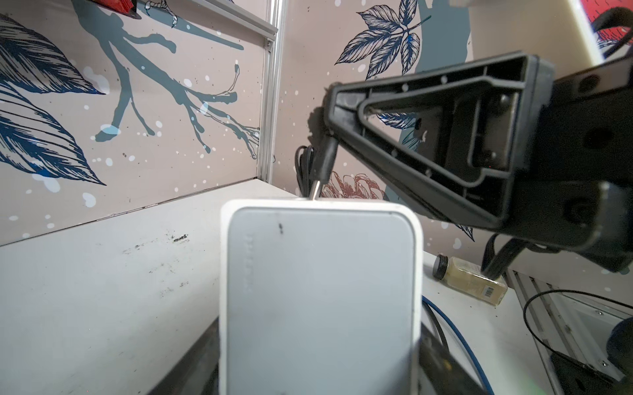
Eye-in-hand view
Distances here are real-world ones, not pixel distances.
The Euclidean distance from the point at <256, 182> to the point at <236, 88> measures 10.4 in.
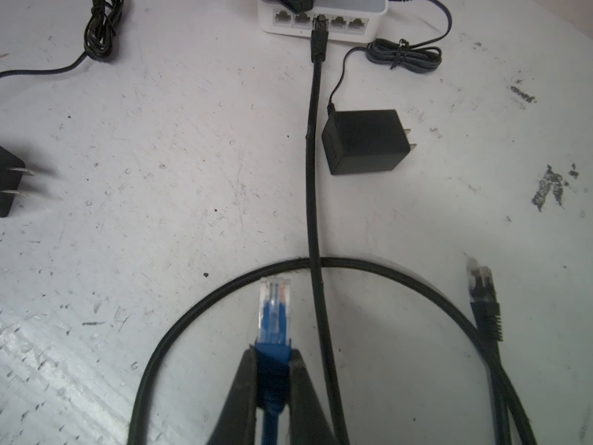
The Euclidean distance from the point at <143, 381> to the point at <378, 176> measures 7.7 in.
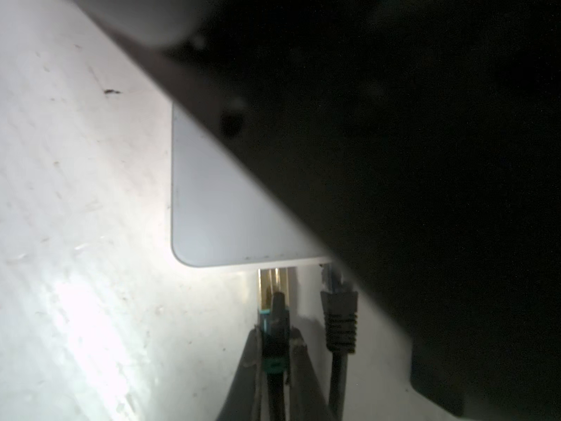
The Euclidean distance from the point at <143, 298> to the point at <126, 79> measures 3.6 in.
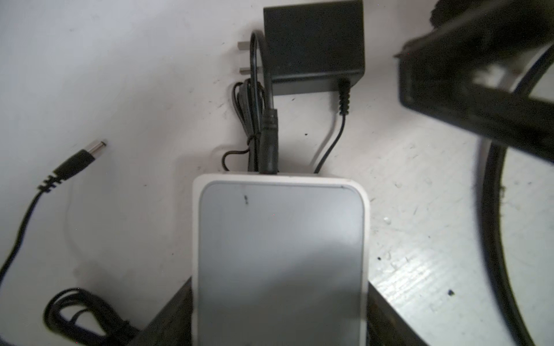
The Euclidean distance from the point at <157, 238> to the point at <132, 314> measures 1.6 in.
